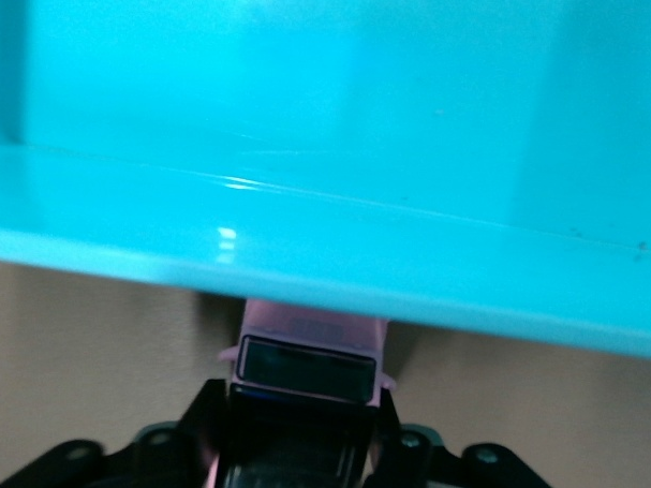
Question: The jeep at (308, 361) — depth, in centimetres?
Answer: 12.8

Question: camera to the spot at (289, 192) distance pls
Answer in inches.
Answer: 6.1

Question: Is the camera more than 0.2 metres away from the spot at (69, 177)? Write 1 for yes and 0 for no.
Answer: 0

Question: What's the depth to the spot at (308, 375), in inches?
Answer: 5.0

